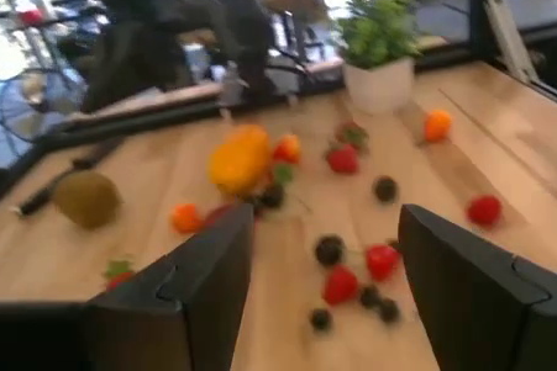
Which direction, right or left, would the red strawberry at pixel (341, 285) need to go to end up on the other side of the small round orange fruit at pixel (437, 117) as seen by the camera?
right
With image rows numbered from the top starting at zero, is the row number of the small round orange fruit at pixel (437, 117) smaller than that of the red cherry at pixel (484, 210)?
yes
Between the red strawberry at pixel (341, 285) and the red cherry at pixel (484, 210), which has the smaller pixel column number, counting from the image's left edge: the red strawberry at pixel (341, 285) or the red cherry at pixel (484, 210)?
the red strawberry
If the small round orange fruit at pixel (437, 117) and the red strawberry at pixel (341, 285) were towed in a line straight toward the camera, would the small round orange fruit at pixel (437, 117) be in front?
no
If the gripper closed right now aiming at the small round orange fruit at pixel (437, 117), on which side of the small round orange fruit at pixel (437, 117), from the camera's view, would the gripper close, left or right?
left
By the rule that equal-sized things look smaller with distance, which of two equal-sized objects at these positions would seem largest, the small round orange fruit at pixel (437, 117) or the red strawberry at pixel (341, 285)?
the red strawberry
